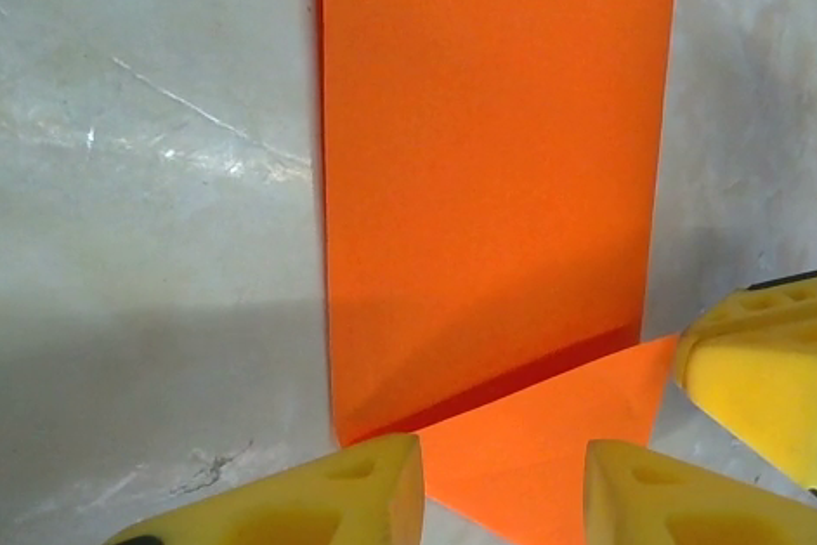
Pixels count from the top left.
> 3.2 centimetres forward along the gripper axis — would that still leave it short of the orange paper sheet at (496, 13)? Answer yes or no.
yes
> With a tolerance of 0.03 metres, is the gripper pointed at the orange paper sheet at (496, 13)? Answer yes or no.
no
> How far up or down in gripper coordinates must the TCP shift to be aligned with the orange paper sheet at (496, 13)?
4.9 centimetres up
